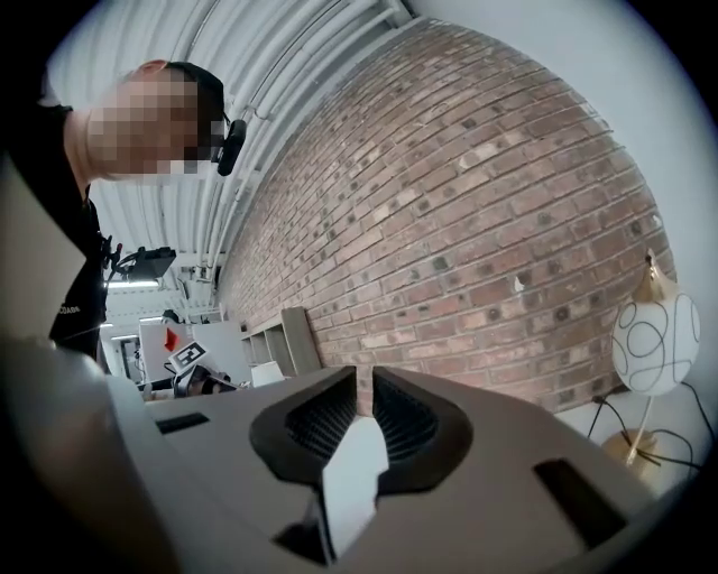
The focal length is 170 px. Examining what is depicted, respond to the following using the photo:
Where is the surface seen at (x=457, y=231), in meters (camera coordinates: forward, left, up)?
(0.405, -0.254, 0.146)

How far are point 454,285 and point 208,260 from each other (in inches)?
114.97

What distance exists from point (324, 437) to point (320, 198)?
0.846 m

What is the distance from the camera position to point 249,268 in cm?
141.9

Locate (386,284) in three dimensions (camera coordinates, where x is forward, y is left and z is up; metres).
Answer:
(0.549, -0.082, 0.006)

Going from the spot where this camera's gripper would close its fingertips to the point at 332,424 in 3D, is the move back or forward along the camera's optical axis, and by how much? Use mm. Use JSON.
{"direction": "back", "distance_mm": 26}

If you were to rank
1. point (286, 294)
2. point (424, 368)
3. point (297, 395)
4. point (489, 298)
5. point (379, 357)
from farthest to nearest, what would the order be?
point (286, 294) > point (379, 357) > point (424, 368) > point (489, 298) > point (297, 395)

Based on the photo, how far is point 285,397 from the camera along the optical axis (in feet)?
0.212

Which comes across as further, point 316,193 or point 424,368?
point 316,193

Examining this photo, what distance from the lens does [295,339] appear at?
739 mm

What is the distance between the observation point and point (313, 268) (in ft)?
2.580

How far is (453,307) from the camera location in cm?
42.4

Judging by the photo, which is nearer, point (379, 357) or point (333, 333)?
point (379, 357)

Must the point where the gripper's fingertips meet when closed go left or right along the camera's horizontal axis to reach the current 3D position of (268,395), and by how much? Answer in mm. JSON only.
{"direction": "left", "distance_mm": 36}

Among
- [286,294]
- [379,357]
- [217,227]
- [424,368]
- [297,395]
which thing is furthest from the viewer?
[217,227]

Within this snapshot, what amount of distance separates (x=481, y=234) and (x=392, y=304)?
12.94 inches

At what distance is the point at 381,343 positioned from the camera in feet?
1.883

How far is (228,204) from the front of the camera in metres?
1.322

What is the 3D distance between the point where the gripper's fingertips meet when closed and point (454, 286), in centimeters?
40.9

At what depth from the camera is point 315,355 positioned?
0.786 meters

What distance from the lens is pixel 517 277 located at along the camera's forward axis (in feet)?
1.056

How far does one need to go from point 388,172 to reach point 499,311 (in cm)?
54.3

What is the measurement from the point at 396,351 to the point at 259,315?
49.58 inches

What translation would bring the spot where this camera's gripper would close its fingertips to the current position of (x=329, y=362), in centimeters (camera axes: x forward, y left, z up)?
(65.9, 14.7, -31.4)

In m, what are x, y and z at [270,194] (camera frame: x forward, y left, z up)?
(1.098, 0.681, 0.691)

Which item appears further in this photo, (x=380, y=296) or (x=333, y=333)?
(x=333, y=333)

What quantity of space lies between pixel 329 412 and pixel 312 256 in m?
0.772
